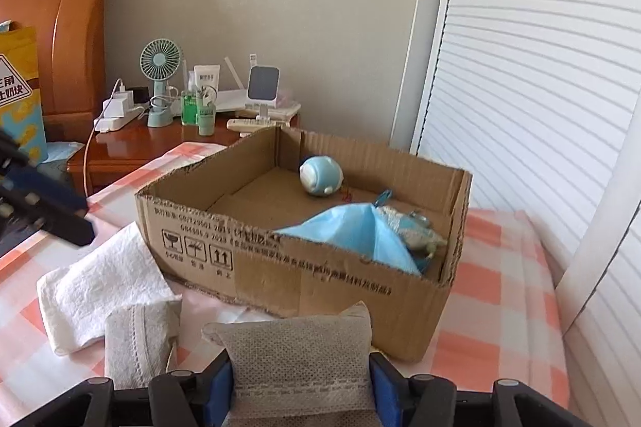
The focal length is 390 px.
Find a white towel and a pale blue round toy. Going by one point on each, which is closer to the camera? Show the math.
White towel: at (121, 272), depth ≈ 29.8 cm
Pale blue round toy: at (321, 175), depth ≈ 41.2 cm
Comparison: 29.8 < 41.2
Answer: white towel
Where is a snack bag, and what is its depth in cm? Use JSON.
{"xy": [6, 85], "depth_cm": 51.6}
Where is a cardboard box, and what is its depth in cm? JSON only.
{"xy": [209, 217], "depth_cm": 26.5}
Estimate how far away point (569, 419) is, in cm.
7.0
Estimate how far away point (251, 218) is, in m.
0.384
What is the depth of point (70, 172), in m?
0.648
